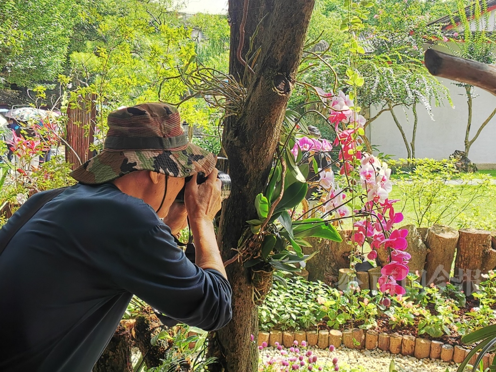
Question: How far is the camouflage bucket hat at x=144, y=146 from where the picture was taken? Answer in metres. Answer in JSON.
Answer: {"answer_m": 1.43}

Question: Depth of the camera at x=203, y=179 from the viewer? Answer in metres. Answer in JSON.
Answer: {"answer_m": 1.55}

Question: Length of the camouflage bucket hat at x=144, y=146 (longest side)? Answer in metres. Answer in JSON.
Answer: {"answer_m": 0.32}

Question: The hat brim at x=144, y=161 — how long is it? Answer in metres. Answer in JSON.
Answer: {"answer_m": 0.33}

